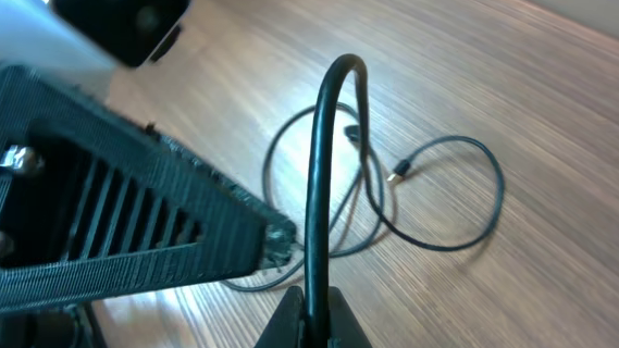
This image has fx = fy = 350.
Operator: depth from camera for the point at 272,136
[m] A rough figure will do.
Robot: 0.52
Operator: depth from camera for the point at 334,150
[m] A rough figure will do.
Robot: 0.47
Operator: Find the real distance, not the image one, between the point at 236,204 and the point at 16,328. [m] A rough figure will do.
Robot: 0.48
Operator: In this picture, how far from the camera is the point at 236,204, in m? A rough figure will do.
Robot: 0.09
